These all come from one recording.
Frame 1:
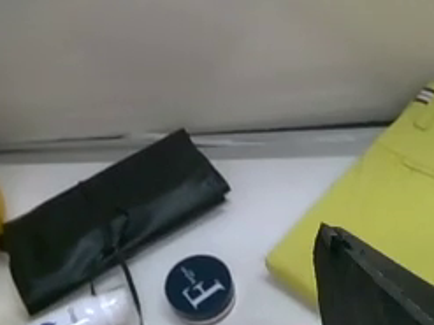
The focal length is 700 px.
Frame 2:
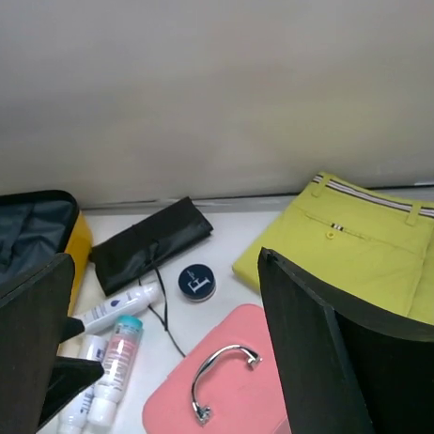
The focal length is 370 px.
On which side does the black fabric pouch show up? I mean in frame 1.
left

